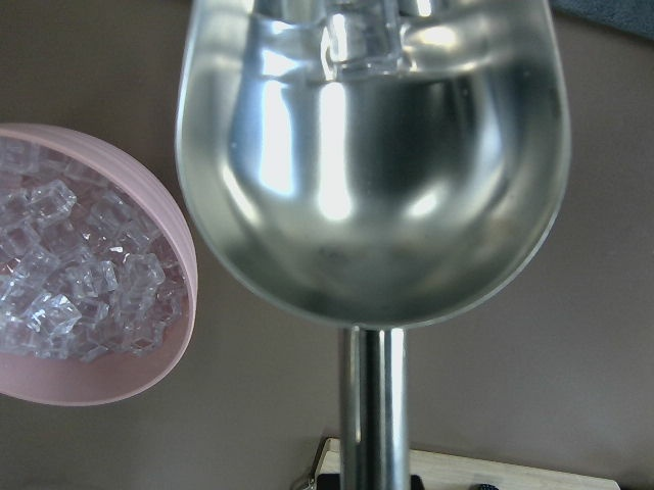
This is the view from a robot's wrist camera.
Input: Along the viewing direction, how far away is pixel (207, 380)?
Output: Approximately 451 millimetres
Input: Along the viewing direction, how far away is pixel (138, 207)?
Output: Approximately 315 millimetres
Input: Along the viewing direction, how far away is pixel (576, 350)?
Output: Approximately 430 millimetres
Input: Along the viewing direction, how far away is pixel (128, 151)?
Output: Approximately 343 millimetres
Input: Along the viewing direction, how far away is pixel (454, 202)?
Output: Approximately 116 millimetres
